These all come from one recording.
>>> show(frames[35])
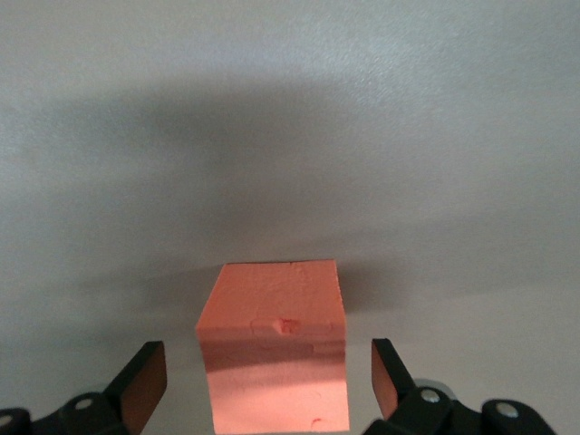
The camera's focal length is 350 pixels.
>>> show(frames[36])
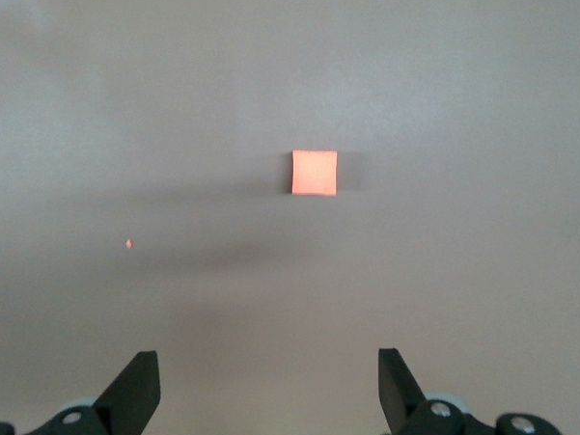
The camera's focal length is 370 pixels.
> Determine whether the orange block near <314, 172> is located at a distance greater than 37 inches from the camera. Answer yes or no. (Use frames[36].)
No.
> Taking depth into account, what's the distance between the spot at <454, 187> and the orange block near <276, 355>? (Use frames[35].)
Approx. 4.6 inches.
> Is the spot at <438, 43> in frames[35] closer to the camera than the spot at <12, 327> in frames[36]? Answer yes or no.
Yes.
